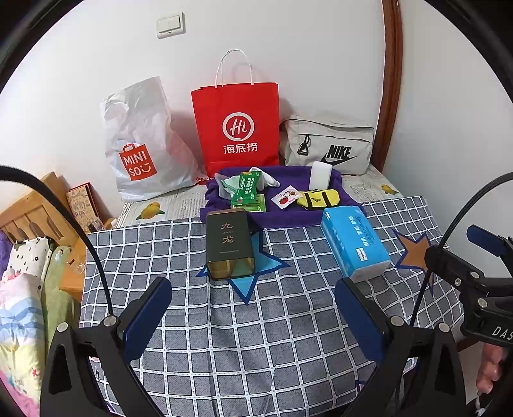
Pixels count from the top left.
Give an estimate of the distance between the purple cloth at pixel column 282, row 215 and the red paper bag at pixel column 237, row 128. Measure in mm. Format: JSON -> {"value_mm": 272}
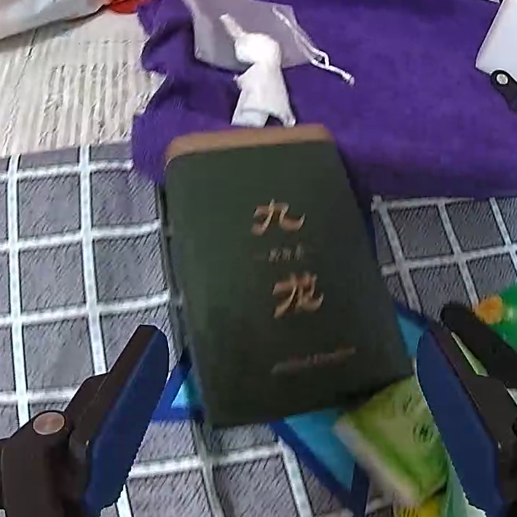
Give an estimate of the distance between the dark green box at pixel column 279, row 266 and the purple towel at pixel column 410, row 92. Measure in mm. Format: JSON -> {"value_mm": 211}
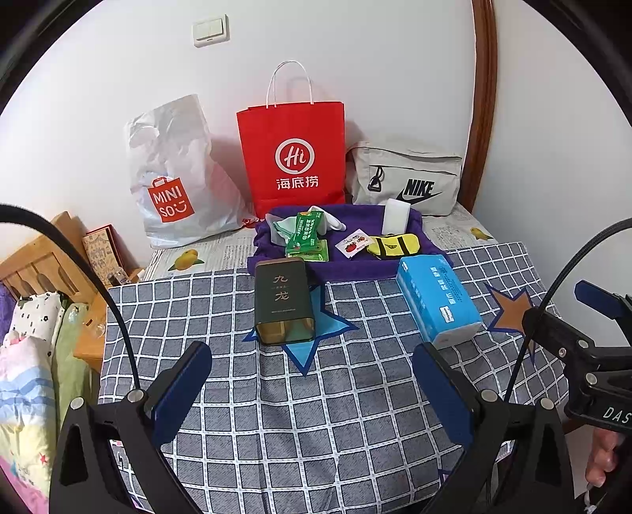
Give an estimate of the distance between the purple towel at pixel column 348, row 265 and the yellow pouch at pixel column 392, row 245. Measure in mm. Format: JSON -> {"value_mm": 123}
